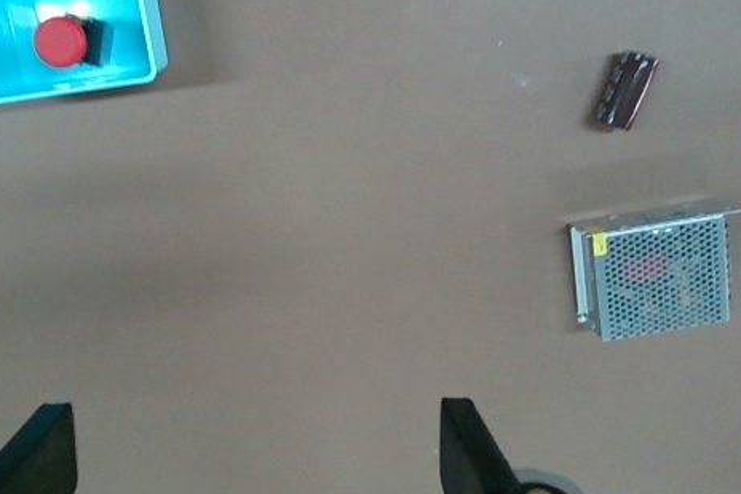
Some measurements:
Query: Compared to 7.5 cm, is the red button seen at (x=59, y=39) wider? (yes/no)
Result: No.
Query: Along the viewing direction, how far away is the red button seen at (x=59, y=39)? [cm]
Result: 44.9 cm or so.
